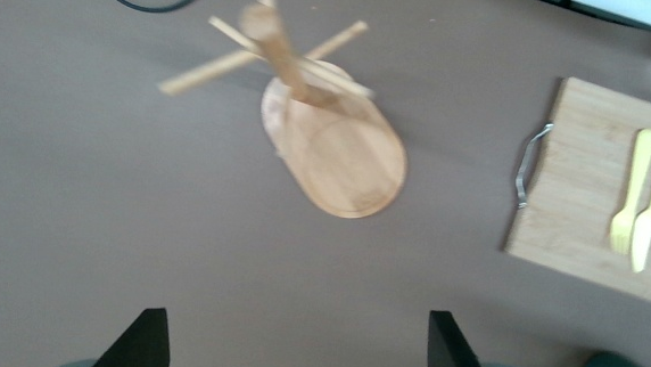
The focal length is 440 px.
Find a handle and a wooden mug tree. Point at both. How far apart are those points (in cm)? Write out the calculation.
Handle: pixel (644, 146), depth ≈ 54.7 cm
Wooden mug tree: pixel (338, 146), depth ≈ 56.8 cm
Offset across the image ≈ 38.3 cm
Depth offset = 56.8 - 54.7 = 2.1 cm
Total distance = sqrt(offset across the image^2 + depth offset^2) = sqrt(38.3^2 + 2.1^2) = 38.4 cm
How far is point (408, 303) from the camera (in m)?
0.58
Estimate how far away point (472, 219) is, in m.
0.58
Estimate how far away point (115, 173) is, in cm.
58.6
